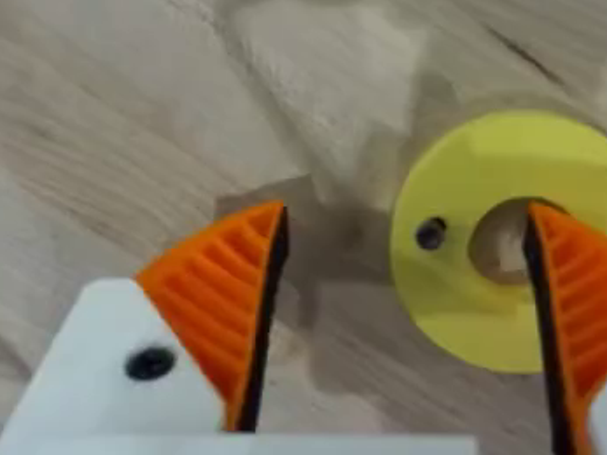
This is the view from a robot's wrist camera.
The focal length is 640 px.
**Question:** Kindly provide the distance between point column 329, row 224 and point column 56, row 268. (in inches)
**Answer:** about 4.0 inches

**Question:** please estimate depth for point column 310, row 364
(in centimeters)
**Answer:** about 24.5 centimeters

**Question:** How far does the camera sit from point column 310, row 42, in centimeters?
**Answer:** about 20.9 centimeters

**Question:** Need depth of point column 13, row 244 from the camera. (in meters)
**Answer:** about 0.250 meters

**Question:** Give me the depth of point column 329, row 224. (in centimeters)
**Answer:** about 22.7 centimeters

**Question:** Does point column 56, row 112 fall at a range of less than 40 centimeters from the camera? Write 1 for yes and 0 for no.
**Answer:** 1

